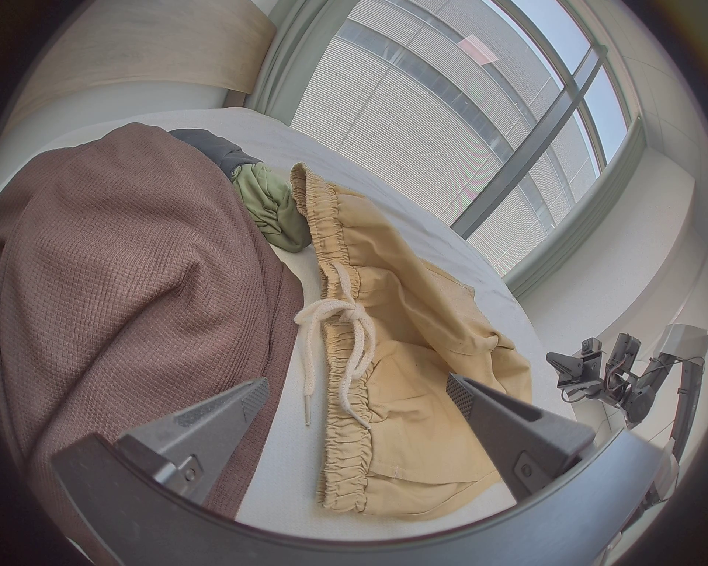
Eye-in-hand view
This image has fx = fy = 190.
1. When you look at this picture and think about how far things are from the camera, which would you say is nearer, the spot at (483,158) or the spot at (386,451)? Reply in plain English.
Comparing the spot at (483,158) and the spot at (386,451), the smaller distance from the camera belongs to the spot at (386,451).
2. Need depth of the spot at (245,292) from the camera. Reply in plain English.
The depth of the spot at (245,292) is 11.6 cm.
3. Depth of the spot at (274,298) minus depth of the spot at (287,441)? Reply in plain English.
The camera's distance to the spot at (274,298) is greater than its distance to the spot at (287,441) by 5.6 cm.
4. How far away from the viewer does the spot at (425,348) sit? Reply in plain English.
From the viewpoint of this photo, the spot at (425,348) is 18.4 cm away.
5. How far does the camera sit from the spot at (242,168)? Reply in plain English.
The spot at (242,168) appears at a camera distance of 18.3 cm.
